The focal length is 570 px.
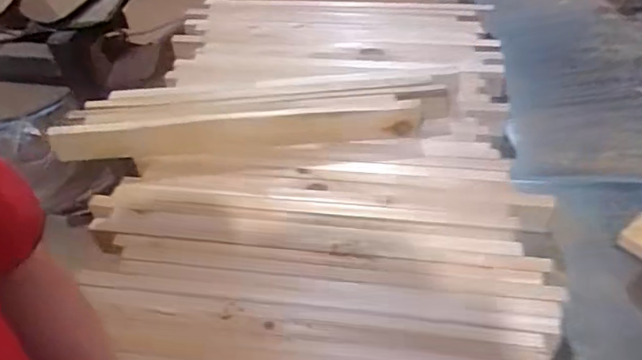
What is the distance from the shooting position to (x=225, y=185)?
755 millimetres

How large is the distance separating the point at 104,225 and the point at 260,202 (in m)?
0.199

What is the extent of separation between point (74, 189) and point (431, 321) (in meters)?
1.121

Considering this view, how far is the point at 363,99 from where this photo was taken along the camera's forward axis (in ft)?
2.577

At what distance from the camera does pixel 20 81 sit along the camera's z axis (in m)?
1.301

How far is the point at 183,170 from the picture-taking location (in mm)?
781

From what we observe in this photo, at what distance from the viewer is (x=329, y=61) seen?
94.8 cm

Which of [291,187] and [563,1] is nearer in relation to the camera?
[291,187]

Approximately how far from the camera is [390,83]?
0.819 meters

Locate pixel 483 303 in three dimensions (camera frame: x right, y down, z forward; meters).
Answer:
(0.172, 0.131, 0.606)

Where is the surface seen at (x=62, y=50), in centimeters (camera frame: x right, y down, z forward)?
(-56.5, -28.4, 124.8)

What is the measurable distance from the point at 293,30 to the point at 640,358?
0.731m

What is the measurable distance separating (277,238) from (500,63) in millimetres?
481

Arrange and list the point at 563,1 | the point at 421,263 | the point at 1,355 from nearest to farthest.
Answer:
the point at 1,355 < the point at 421,263 < the point at 563,1

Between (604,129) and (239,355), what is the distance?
0.638 m

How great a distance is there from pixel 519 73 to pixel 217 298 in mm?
642

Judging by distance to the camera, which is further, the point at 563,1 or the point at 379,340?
the point at 563,1

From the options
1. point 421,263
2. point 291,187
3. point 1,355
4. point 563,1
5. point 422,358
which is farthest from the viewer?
point 563,1

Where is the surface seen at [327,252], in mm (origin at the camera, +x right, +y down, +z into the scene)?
(8, 84, 667)

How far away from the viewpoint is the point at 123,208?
2.434ft

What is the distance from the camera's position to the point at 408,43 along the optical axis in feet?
3.164

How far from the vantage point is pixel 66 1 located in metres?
1.138

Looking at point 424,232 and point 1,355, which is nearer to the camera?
point 1,355
